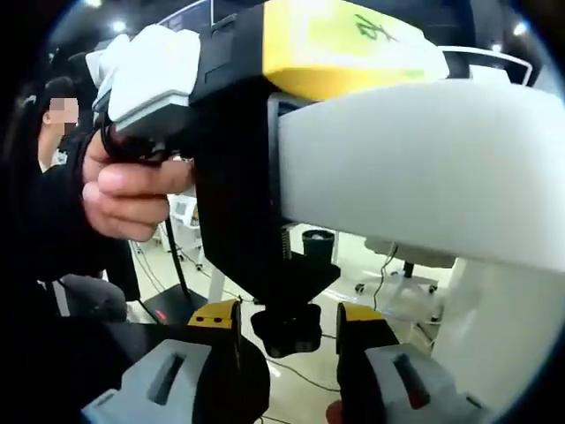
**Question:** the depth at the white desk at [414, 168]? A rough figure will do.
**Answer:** About 2 cm.

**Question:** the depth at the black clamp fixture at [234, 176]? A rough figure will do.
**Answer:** About 5 cm.

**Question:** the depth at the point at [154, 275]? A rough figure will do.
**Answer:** About 120 cm.

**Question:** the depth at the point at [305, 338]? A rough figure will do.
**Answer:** About 7 cm.

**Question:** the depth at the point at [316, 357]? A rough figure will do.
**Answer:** About 63 cm.

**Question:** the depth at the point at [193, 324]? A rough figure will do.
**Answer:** About 7 cm.

